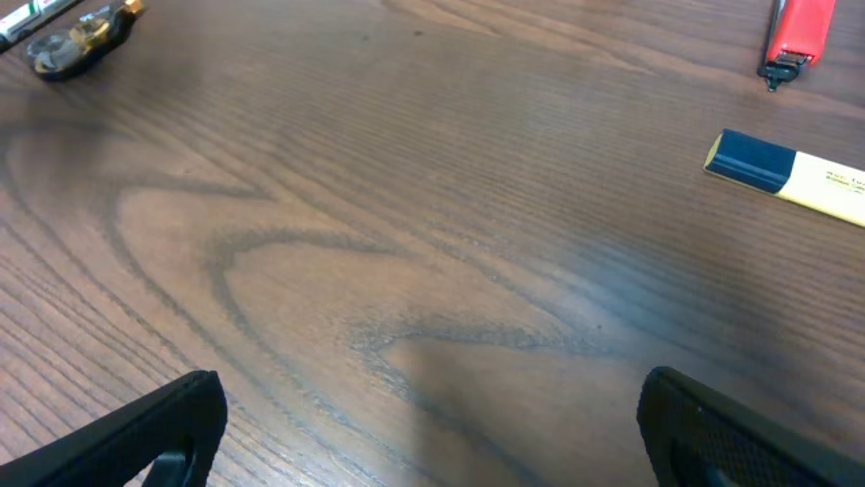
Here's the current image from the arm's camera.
Move the jaws to point at the marker at column 812, row 181: how far each way? (in cm)
17.9cm right and 1.2cm up should do it.
How far must you still advance to be level with the marker at column 812, row 181? (in cm)
12.6cm from the fingertips.
